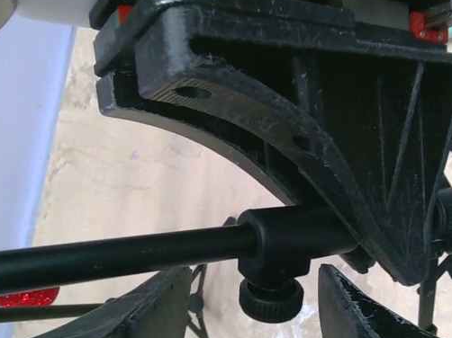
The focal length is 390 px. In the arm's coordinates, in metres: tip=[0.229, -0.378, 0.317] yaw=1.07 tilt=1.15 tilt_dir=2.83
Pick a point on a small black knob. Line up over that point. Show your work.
Small black knob: pixel (270, 300)
Where the gripper would land: (254, 269)
Error right in the picture ≈ 0.016 m
Error up in the picture ≈ -0.012 m
Picture right, in the arm's axes = (cos(yaw), sin(yaw)) = (cos(1.07), sin(1.07)) = (0.480, 0.877)
Picture up, in the arm's axes = (-sin(yaw), cos(yaw)) = (-0.877, 0.480)
Move = error right × picture right + error up × picture up = 0.016 × (0.480, 0.877) + (-0.012) × (-0.877, 0.480) = (0.018, 0.008) m
New position = tip + move = (0.229, -0.378) + (0.018, 0.008) = (0.247, -0.370) m
Length of the move = √(0.018² + 0.008²) = 0.01970 m
Lined up already (within 0.02 m)? 0.01970 < 0.02, so yes
